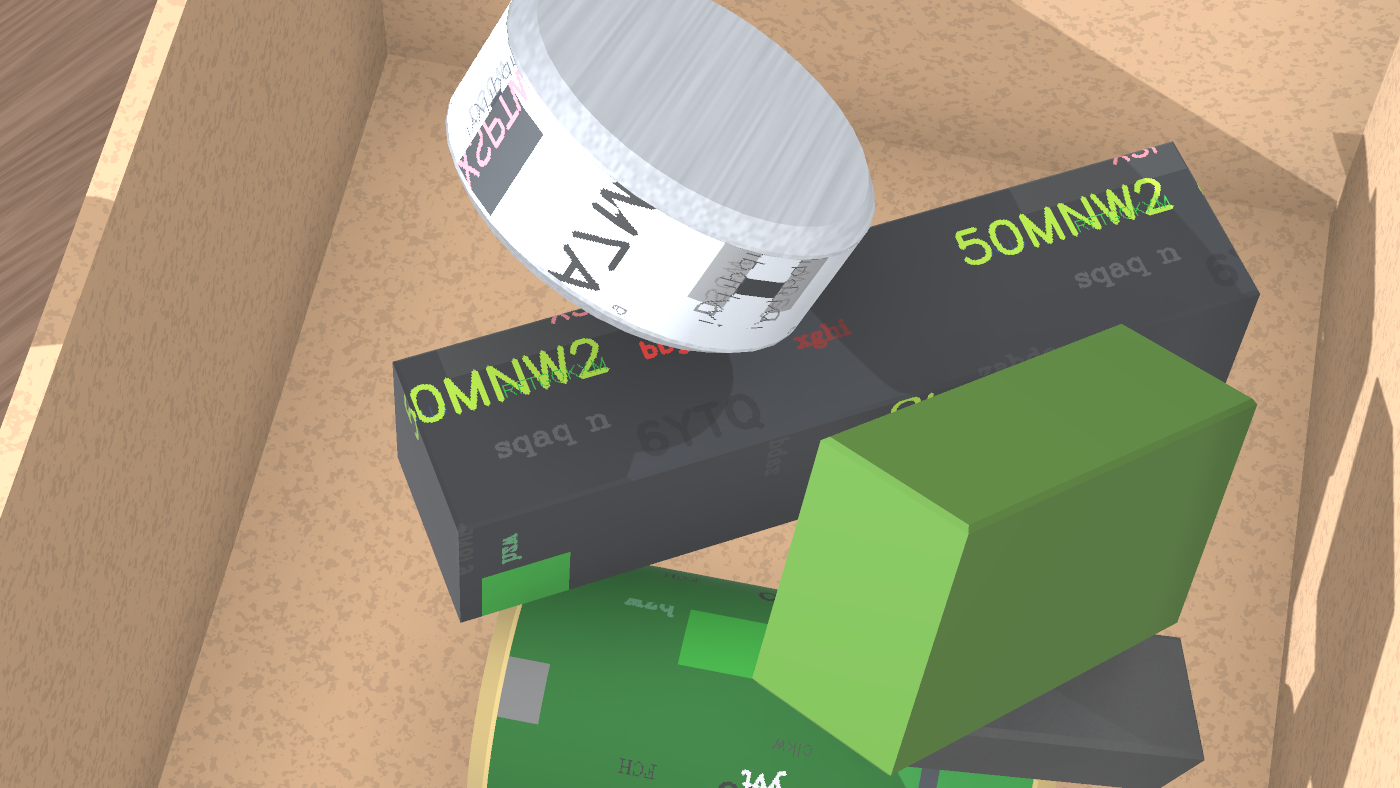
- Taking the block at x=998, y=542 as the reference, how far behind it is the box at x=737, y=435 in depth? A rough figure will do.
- 3 inches
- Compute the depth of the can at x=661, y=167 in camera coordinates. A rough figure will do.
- 22 inches
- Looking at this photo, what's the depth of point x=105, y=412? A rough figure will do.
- 23 inches
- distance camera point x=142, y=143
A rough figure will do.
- 22 inches
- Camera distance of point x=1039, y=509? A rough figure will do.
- 21 inches
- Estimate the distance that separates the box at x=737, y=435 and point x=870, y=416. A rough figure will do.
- 1 inch
